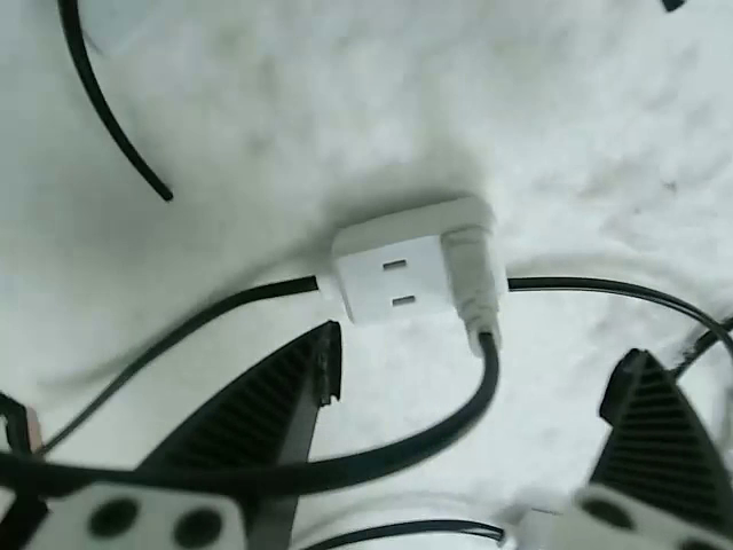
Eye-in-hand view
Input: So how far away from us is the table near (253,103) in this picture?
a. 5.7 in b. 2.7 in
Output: a
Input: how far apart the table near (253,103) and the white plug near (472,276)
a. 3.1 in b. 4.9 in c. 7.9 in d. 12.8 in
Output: a
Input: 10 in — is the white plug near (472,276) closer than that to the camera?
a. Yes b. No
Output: a
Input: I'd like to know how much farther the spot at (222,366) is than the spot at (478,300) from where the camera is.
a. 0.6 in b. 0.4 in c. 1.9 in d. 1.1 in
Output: c
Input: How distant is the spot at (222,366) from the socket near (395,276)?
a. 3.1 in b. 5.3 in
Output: a
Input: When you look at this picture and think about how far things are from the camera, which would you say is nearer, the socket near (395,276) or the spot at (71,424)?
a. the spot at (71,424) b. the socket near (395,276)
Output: b
